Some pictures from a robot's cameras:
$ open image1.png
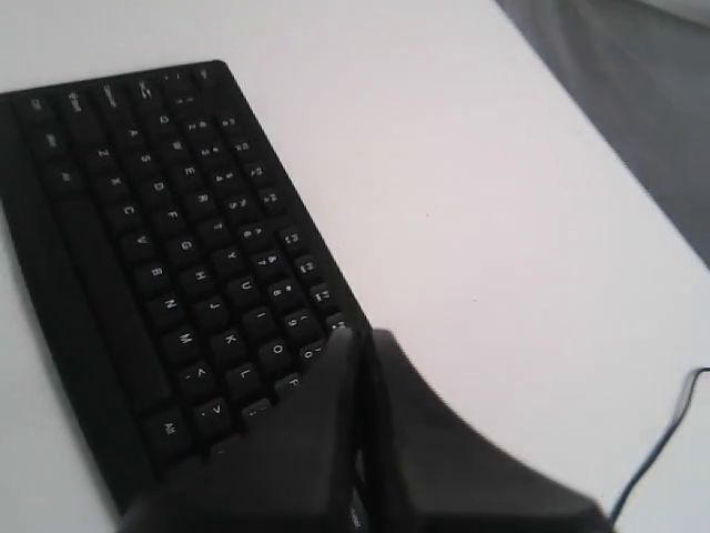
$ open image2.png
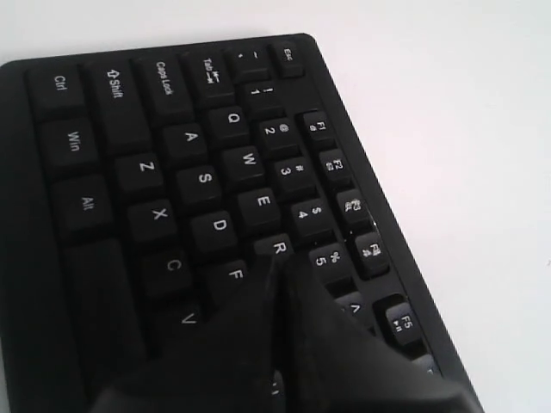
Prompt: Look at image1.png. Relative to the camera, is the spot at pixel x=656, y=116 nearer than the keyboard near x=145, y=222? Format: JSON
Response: {"result": false}

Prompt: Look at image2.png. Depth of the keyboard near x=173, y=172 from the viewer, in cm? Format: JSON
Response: {"result_cm": 15.8}

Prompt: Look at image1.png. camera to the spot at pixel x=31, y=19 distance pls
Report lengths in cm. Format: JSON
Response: {"result_cm": 34.7}

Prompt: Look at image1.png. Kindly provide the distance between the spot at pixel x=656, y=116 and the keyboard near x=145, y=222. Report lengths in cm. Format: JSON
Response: {"result_cm": 92.0}

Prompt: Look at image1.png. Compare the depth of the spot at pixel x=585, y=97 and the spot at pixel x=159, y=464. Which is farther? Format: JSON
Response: {"result": "spot at pixel x=585, y=97"}

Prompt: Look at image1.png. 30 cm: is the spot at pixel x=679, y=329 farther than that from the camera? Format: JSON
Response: {"result": true}

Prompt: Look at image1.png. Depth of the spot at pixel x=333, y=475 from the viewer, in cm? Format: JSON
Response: {"result_cm": 6.1}

